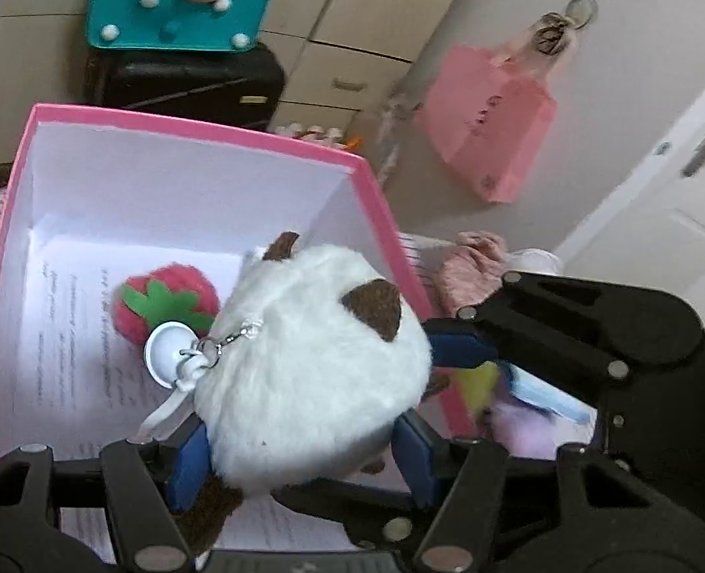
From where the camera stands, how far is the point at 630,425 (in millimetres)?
127

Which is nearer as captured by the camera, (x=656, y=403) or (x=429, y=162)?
(x=656, y=403)

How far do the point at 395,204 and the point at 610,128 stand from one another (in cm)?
67.6

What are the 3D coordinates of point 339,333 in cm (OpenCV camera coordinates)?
(-0.4, 1.3, 13.3)

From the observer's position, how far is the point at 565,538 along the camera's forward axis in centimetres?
6.1

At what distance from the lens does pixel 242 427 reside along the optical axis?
12.1 cm

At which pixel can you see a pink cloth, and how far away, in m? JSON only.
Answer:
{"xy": [472, 273], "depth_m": 0.402}

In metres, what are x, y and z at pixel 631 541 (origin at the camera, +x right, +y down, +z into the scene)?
(0.044, 0.038, 0.058)

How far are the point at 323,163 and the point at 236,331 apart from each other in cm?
19.3

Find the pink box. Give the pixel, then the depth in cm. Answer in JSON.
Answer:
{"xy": [190, 124], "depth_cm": 25.0}

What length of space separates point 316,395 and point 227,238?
8.94 inches

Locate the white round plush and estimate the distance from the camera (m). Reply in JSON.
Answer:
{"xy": [316, 371], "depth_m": 0.128}

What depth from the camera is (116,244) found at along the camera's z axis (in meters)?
0.298

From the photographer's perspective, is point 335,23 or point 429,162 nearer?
point 335,23

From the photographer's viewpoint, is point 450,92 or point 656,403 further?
point 450,92

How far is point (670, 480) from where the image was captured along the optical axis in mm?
109

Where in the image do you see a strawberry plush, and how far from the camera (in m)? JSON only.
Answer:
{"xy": [171, 302], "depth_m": 0.257}

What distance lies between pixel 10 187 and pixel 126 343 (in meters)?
0.127

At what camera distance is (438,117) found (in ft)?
3.603

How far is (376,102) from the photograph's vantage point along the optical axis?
1.315 meters

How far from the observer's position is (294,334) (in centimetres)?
13.0

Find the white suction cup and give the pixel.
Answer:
(167,343)
